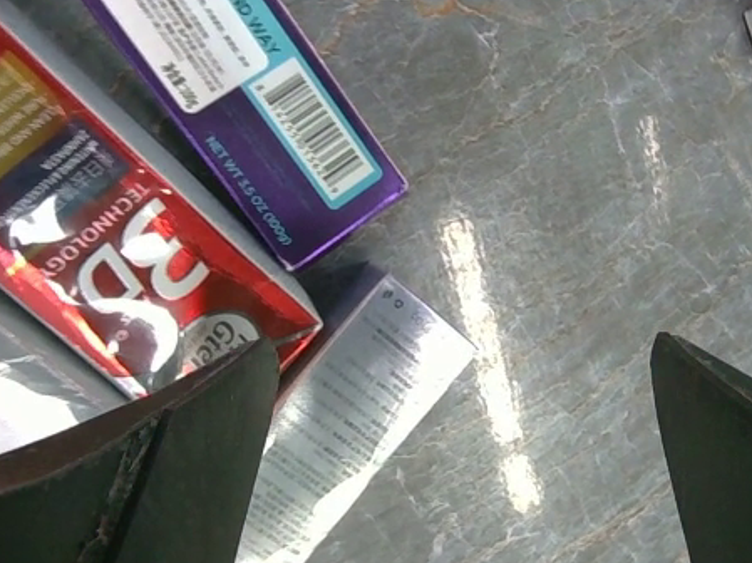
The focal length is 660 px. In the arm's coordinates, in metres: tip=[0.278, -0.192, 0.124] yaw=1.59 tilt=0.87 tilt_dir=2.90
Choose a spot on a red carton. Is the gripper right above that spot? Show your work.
Red carton: at (94, 253)
Spot straight below the gripper: (401, 316)
Gap right in the picture ~ -0.092 m
Gap up in the picture ~ 0.023 m
Picture right, in the arm's axes = (cos(yaw), sin(yaw)) = (cos(1.59), sin(1.59)) = (-0.019, 1.000)
Picture up, in the arm's axes = (-sin(yaw), cos(yaw)) = (-1.000, -0.019)
Move = gap right * picture right + gap up * picture up = -0.092 * (-0.019, 1.000) + 0.023 * (-1.000, -0.019) = (-0.021, -0.092) m
Goal = tip + move = (0.278, -0.192) + (-0.021, -0.092) = (0.257, -0.284) m
Length of the move = sqrt((-0.021)**2 + (-0.092)**2) = 0.094 m
Lined up (within 0.02 m)? 0.094 >= 0.02, so no
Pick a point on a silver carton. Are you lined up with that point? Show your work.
Silver carton: at (345, 439)
Spot straight below the gripper: (401, 316)
Gap right in the picture ~ -0.019 m
Gap up in the picture ~ -0.041 m
Picture right, in the arm's axes = (cos(yaw), sin(yaw)) = (cos(1.59), sin(1.59)) = (-0.019, 1.000)
Picture up, in the arm's axes = (-sin(yaw), cos(yaw)) = (-1.000, -0.019)
Move = gap right * picture right + gap up * picture up = -0.019 * (-0.019, 1.000) + (-0.041) * (-1.000, -0.019) = (0.041, -0.018) m
Goal = tip + move = (0.278, -0.192) + (0.041, -0.018) = (0.319, -0.210) m
Length of the move = sqrt(0.041**2 + (-0.018)**2) = 0.045 m
Lined up (within 0.02 m)? 0.045 >= 0.02, so no
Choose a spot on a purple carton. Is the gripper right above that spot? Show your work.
Purple carton: at (201, 54)
Spot straight below the gripper: (401, 316)
Gap right in the picture ~ -0.060 m
Gap up in the picture ~ 0.082 m
Picture right, in the arm's axes = (cos(yaw), sin(yaw)) = (cos(1.59), sin(1.59)) = (-0.019, 1.000)
Picture up, in the arm's axes = (-sin(yaw), cos(yaw)) = (-1.000, -0.019)
Move = gap right * picture right + gap up * picture up = -0.060 * (-0.019, 1.000) + 0.082 * (-1.000, -0.019) = (-0.081, -0.062) m
Goal = tip + move = (0.278, -0.192) + (-0.081, -0.062) = (0.197, -0.254) m
Length of the move = sqrt((-0.081)**2 + (-0.062)**2) = 0.102 m
Lined up (within 0.02 m)? 0.102 >= 0.02, so no
